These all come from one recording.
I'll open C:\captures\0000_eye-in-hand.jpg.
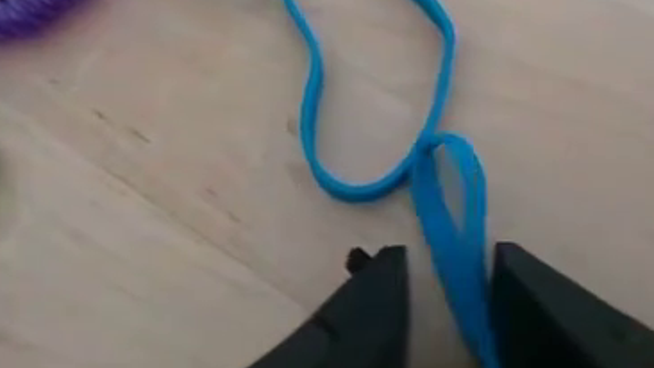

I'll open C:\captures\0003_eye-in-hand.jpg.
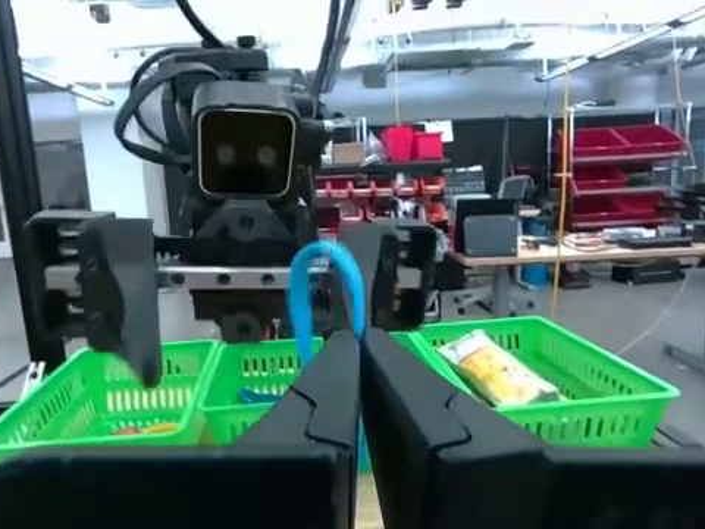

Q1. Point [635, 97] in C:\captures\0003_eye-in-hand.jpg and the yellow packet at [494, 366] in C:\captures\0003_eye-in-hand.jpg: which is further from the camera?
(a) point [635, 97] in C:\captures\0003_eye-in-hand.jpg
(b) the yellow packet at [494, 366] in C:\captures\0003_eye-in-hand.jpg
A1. a

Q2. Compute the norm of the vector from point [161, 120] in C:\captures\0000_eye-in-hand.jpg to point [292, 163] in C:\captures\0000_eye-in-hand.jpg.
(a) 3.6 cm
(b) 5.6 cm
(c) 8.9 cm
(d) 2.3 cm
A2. d

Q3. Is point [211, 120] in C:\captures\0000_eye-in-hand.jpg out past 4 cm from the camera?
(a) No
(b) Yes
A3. b

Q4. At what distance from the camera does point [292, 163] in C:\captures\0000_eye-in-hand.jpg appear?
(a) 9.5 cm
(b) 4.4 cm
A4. a

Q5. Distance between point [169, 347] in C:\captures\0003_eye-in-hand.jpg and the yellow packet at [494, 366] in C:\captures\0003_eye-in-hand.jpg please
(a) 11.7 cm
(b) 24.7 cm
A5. b

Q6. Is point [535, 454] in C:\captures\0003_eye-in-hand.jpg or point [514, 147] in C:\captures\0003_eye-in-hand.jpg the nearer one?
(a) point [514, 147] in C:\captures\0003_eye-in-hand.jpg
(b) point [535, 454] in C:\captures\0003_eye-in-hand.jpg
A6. b

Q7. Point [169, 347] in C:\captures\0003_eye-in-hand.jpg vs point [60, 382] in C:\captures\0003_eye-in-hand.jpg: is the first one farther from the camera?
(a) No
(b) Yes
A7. b

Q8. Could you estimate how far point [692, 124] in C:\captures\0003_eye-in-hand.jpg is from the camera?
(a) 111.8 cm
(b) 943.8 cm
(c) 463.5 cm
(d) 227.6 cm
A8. c

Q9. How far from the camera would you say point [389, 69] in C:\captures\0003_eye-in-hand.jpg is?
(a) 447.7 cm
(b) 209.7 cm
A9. a

